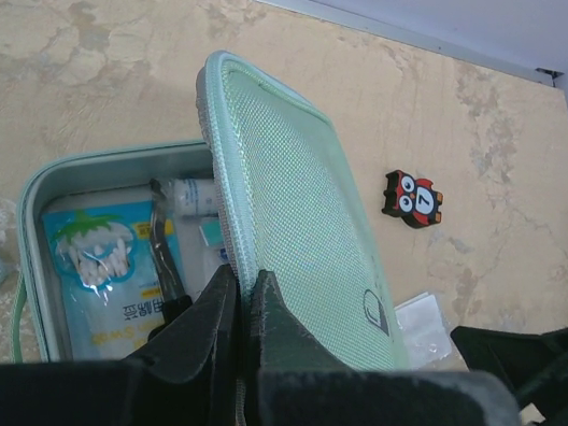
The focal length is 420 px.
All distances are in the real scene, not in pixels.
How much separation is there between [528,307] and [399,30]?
392 mm

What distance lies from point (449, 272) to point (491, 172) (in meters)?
0.164

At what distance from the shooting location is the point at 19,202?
22.9cm

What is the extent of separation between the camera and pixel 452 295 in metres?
0.483

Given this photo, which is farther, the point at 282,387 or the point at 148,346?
the point at 148,346

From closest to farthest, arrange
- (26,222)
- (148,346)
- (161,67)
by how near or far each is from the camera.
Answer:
(148,346) < (26,222) < (161,67)

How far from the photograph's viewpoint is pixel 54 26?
34.3cm

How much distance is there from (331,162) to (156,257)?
16.7 cm

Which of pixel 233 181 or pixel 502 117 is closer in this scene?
pixel 233 181

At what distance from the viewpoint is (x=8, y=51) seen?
1.058 feet

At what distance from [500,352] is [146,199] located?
296 mm

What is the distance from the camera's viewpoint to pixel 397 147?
0.492 metres

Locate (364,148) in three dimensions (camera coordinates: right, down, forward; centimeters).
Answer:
(8.9, -7.1, 46.8)

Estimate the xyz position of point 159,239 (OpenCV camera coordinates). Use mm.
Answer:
(-98, 21, 328)

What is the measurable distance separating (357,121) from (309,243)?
0.325 meters

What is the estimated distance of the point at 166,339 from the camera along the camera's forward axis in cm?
8.3

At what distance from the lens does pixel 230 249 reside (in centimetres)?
13.2

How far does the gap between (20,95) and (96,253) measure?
0.469 ft

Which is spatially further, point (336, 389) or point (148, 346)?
point (148, 346)

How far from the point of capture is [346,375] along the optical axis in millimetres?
34

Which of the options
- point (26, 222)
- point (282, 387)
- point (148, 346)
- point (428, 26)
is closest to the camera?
point (282, 387)

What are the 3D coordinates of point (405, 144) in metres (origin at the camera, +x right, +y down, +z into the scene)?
(0.142, -0.081, 0.498)

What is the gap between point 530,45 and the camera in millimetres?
632
